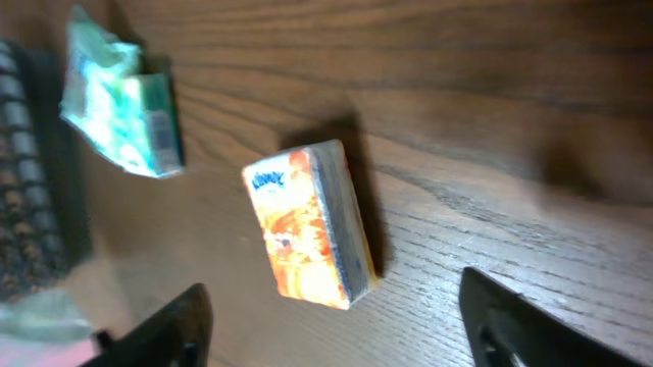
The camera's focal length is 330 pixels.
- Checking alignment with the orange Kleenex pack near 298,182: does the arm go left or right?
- left
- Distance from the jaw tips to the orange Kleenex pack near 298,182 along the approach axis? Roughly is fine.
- around 6 centimetres
